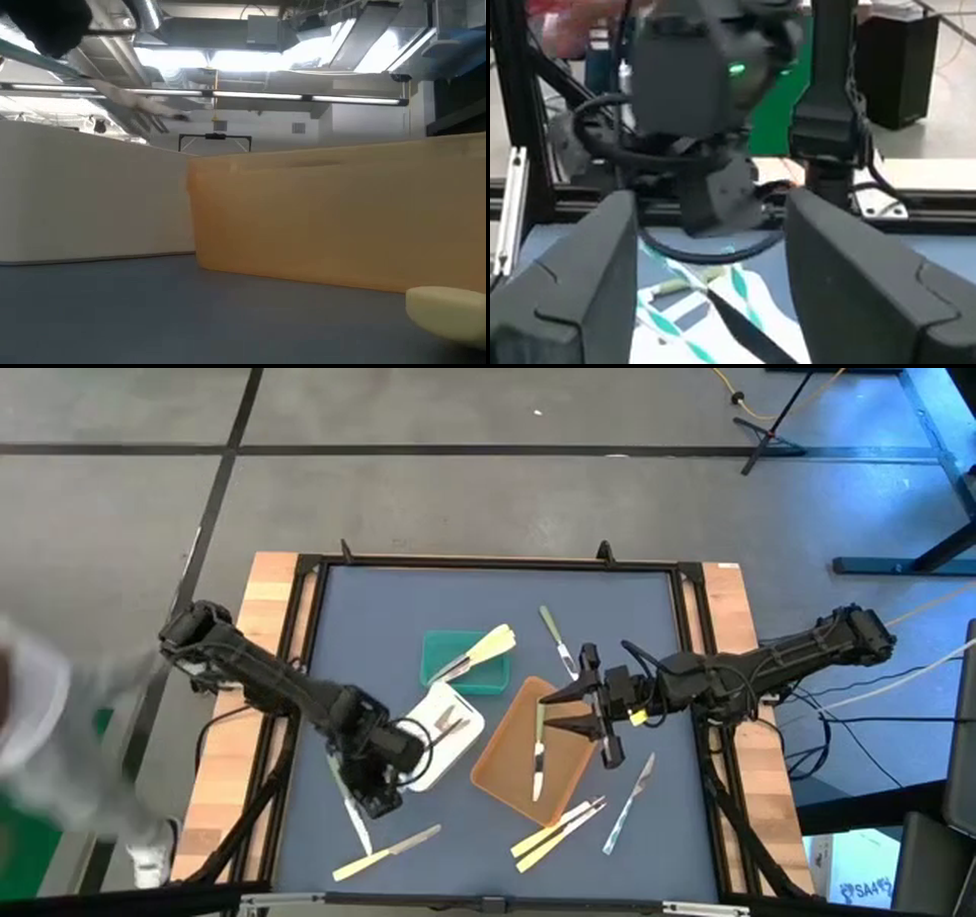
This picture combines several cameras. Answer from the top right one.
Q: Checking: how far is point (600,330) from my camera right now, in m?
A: 0.074
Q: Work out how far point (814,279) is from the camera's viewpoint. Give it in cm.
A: 9.2
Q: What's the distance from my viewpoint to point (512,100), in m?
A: 0.633
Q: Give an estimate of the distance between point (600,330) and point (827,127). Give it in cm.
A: 56.6
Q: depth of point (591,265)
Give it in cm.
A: 7.4
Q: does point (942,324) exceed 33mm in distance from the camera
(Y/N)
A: Y
